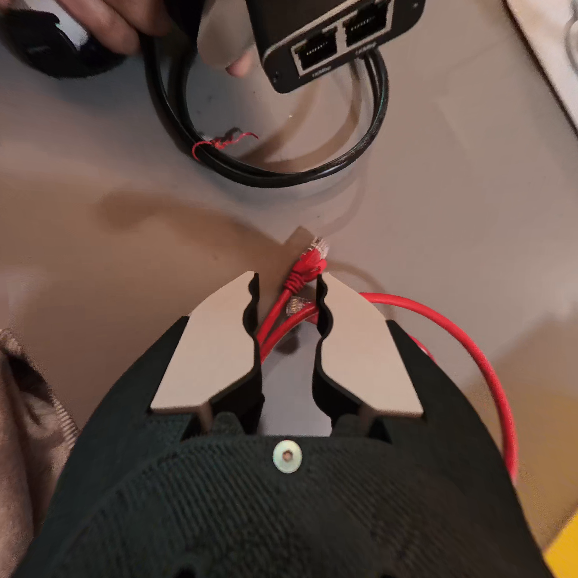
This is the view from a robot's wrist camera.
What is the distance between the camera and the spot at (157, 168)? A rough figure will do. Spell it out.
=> fourteen centimetres
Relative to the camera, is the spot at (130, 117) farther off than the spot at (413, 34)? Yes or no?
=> no
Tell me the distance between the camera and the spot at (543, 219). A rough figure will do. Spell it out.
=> twenty-two centimetres
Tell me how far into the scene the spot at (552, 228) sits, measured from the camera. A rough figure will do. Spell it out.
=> twenty-three centimetres
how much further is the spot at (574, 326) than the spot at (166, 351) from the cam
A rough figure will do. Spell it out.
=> fourteen centimetres
